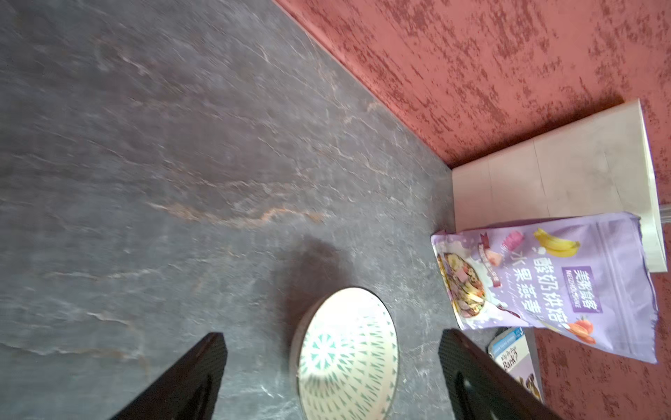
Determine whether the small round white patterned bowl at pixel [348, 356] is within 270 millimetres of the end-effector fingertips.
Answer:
Yes.
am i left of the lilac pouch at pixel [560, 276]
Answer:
Yes.
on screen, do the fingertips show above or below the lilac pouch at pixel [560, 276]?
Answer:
The fingertips appear below the lilac pouch at pixel [560, 276] in the picture.
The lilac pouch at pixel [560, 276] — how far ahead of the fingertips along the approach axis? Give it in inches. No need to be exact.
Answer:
Roughly 7 inches ahead of the tips.
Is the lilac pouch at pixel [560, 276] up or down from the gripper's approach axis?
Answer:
In gripper coordinates, pointing straight at the lilac pouch at pixel [560, 276] requires the gripper to move down.
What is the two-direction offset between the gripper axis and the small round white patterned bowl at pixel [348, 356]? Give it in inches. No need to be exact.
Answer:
Move the gripper 1 inch to the right and 6 inches down.
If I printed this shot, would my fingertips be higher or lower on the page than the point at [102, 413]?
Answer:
The fingertips are higher in the shot.
